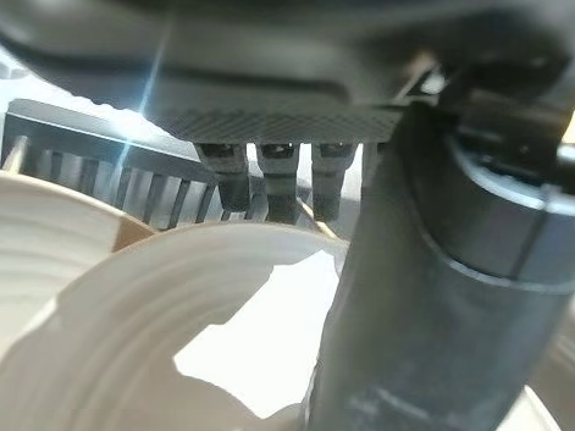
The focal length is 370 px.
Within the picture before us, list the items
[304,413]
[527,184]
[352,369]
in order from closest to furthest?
[527,184] → [352,369] → [304,413]

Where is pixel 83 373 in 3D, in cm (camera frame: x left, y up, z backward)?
(5.4, -4.2, -10.2)

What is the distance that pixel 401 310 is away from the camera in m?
0.055

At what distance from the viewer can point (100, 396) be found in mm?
102

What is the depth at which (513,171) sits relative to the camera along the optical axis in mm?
45

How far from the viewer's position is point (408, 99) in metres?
0.057

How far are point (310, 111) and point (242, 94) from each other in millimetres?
12

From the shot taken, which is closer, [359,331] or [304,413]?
[359,331]

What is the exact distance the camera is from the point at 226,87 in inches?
2.41

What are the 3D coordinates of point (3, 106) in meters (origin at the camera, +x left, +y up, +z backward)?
(0.202, 0.076, -0.294)

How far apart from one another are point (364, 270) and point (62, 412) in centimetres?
8.6

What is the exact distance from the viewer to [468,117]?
1.92 inches

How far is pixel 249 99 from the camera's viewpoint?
6.4 cm

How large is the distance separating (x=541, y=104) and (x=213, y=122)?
0.056 m

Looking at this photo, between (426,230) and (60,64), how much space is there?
2.33 inches

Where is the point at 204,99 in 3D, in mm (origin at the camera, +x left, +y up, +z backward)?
(14, 19, -67)

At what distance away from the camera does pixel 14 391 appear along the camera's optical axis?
91 mm

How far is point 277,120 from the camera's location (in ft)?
0.236

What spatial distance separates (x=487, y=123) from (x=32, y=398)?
0.113 meters

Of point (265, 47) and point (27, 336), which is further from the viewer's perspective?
point (27, 336)

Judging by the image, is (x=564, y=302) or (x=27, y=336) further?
(x=27, y=336)

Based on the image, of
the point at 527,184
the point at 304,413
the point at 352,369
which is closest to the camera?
the point at 527,184
